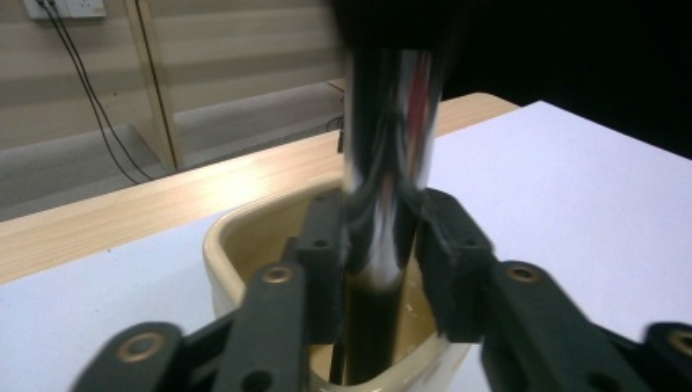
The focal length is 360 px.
For point column 56, row 95 versus point column 637, row 155, the deeper object is point column 56, row 95.
Subtracting the depth of point column 88, row 291 from that of point column 294, row 46 gives 127.1 cm.
Measured from the camera, point column 433, row 66 is 7.3 cm away.
The Euclidean distance from point column 88, row 291 to point column 635, row 280 measures 38.3 cm.
Looking at point column 635, row 280 and point column 167, row 120, the camera sits closer to point column 635, row 280.
